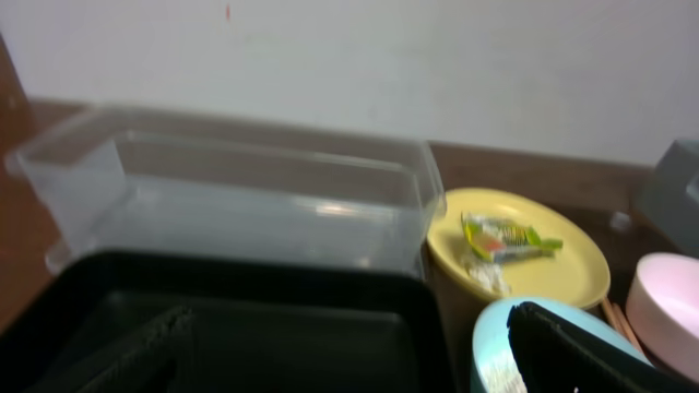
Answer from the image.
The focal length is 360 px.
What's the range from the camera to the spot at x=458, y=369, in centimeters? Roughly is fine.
about 26 cm

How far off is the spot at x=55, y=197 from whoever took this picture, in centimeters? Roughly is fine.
about 26 cm

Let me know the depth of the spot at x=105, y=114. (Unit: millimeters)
about 327 mm

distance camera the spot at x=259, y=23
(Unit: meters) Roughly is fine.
about 0.52 m

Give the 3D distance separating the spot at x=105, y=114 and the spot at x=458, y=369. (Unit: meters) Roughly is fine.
about 0.37 m

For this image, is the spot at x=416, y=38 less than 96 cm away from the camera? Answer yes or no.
yes

